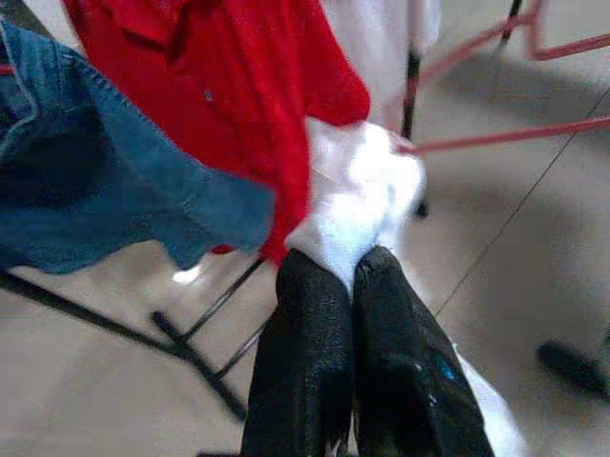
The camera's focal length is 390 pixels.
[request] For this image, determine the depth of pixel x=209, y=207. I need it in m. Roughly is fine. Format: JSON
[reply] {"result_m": 0.46}
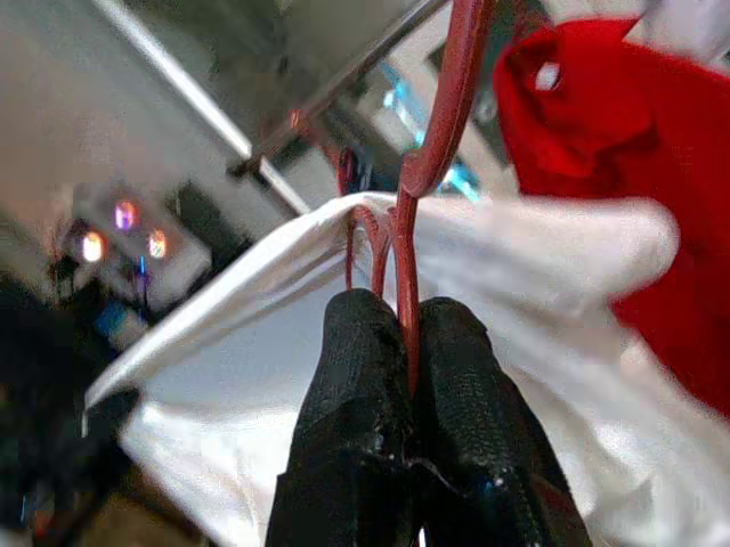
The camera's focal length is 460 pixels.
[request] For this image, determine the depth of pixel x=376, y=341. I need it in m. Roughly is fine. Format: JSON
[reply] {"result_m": 0.07}
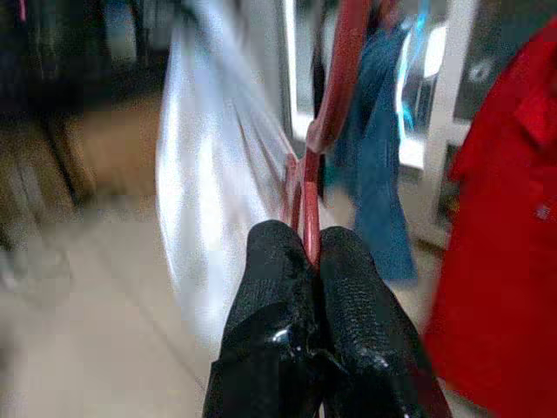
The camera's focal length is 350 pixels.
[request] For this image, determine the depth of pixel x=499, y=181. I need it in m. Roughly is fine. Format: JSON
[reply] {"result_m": 0.51}
